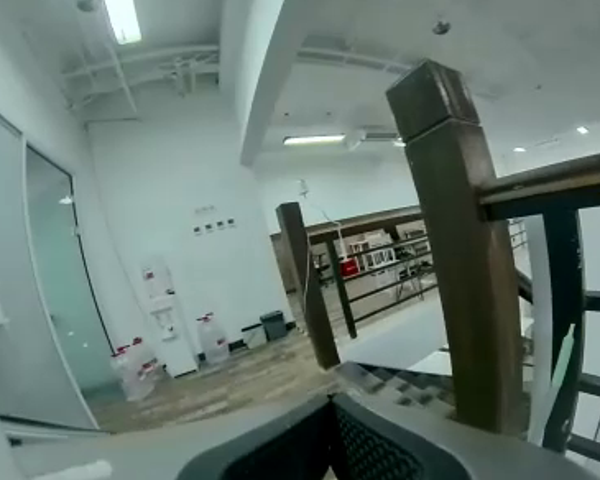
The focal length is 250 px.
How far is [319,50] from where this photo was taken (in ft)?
9.47

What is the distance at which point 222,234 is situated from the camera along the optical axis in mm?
2891

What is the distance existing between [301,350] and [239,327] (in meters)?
0.89

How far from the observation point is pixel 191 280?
106.22 inches

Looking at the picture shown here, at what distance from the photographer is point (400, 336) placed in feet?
6.28

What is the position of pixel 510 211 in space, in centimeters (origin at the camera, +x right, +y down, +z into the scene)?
(39.6, -6.7, 38.0)

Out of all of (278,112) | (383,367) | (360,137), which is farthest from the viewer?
(360,137)

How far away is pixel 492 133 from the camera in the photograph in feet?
16.10

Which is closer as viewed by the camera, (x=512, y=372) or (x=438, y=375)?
(x=512, y=372)

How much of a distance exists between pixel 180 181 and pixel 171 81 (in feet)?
4.63

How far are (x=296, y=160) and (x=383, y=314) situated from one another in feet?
13.67

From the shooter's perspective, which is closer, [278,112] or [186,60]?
[186,60]

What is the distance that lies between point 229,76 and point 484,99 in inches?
211.59

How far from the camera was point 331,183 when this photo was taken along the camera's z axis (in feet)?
18.70

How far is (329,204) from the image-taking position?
220.43 inches

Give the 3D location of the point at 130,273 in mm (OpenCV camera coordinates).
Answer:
(-1855, 320, 2496)

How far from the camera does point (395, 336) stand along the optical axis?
1901mm

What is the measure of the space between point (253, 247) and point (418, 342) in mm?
2086

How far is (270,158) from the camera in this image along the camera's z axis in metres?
5.27

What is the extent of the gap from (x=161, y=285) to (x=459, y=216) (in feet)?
9.02

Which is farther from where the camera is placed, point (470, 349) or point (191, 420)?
point (191, 420)

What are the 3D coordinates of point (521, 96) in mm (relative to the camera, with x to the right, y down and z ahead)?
(4649, -3366, 3880)

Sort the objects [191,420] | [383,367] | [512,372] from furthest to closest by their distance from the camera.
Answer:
[383,367]
[191,420]
[512,372]
